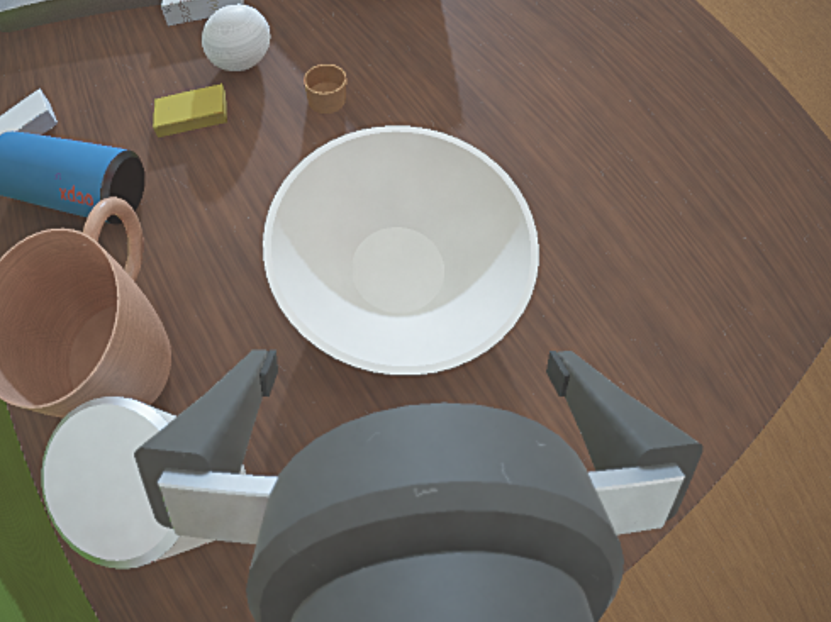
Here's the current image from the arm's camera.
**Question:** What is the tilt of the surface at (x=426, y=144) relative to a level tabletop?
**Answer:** 56°.

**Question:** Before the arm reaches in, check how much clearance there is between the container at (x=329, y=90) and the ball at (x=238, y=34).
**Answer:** 4.6 cm.

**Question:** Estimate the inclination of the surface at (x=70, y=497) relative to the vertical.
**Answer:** 90°.

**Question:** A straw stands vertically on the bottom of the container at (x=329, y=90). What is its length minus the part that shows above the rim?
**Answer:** 1.8 cm.

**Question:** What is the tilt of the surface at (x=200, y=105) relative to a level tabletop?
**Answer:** 1°.

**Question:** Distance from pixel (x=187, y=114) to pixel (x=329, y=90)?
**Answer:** 11.3 cm.

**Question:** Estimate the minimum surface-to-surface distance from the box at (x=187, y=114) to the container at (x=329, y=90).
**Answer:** 6.5 cm.

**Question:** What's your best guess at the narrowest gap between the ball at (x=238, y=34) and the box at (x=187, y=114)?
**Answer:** 1.4 cm.

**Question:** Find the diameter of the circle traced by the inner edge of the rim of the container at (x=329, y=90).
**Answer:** 3.0 cm.

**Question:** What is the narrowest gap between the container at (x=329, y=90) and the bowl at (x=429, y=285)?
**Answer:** 6.7 cm.

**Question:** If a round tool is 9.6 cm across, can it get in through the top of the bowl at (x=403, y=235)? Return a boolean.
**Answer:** True

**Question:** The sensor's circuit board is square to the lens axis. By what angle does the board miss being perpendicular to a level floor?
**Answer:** 71°.

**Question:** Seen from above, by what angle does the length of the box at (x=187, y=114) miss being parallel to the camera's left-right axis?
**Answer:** 13°.

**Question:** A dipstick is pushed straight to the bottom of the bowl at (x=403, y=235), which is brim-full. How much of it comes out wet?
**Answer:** 4.7 cm.

